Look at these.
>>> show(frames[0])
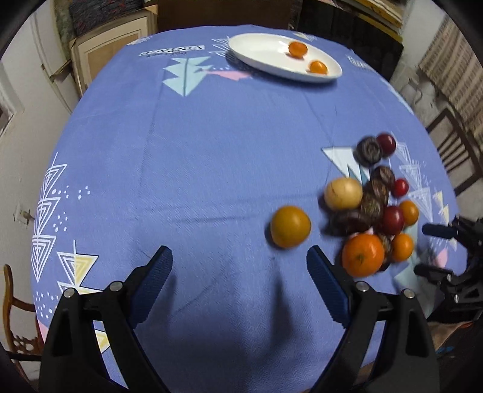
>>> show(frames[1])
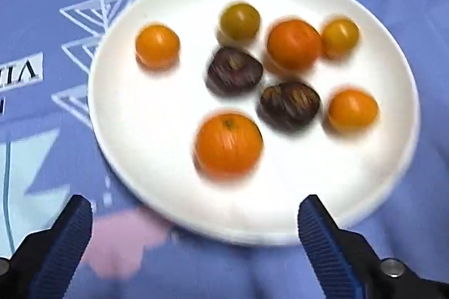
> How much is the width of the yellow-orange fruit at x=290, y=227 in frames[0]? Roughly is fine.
4 cm
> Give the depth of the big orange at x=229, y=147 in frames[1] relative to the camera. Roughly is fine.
20 cm
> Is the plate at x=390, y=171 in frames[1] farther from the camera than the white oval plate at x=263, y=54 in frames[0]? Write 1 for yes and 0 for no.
0
